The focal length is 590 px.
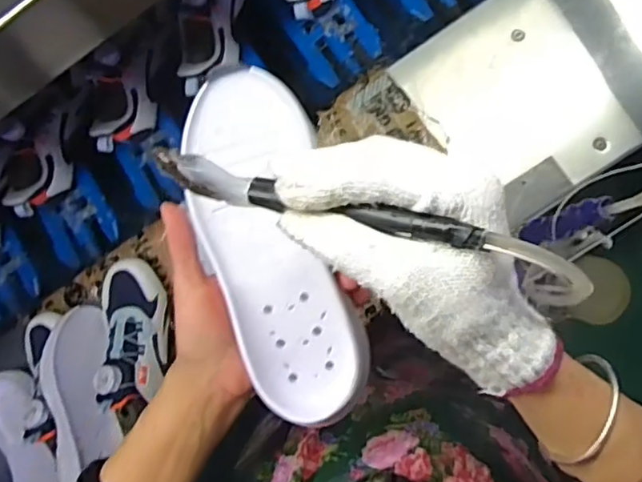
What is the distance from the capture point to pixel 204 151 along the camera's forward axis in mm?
393

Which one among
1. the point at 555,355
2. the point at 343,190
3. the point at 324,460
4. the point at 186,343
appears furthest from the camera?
the point at 324,460

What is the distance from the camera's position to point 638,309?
1227 millimetres

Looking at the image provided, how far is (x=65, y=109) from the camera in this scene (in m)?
0.748

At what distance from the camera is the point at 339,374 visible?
0.382m

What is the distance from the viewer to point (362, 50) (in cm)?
70.6

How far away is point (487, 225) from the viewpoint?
10.33 inches

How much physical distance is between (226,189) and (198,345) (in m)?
0.142

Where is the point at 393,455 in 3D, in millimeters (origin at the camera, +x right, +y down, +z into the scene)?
(53, 152, 438)

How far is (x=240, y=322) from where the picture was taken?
1.279 ft

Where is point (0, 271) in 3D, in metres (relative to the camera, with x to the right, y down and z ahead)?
(-0.435, 0.038, 0.829)

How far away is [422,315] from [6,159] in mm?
678

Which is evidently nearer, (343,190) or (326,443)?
(343,190)

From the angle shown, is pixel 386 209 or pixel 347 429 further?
pixel 347 429

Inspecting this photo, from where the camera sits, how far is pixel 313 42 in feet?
2.373

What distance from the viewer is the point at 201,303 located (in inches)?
15.73

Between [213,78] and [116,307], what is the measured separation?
422 mm

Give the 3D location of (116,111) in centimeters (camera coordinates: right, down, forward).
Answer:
(-24.3, -15.6, 70.5)

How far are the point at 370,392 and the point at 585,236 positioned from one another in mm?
317

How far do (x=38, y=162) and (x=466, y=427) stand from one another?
0.580m

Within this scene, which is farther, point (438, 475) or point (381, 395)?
point (381, 395)

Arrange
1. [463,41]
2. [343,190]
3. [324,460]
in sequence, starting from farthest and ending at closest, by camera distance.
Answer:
[463,41]
[324,460]
[343,190]

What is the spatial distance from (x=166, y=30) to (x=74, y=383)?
44.1 cm
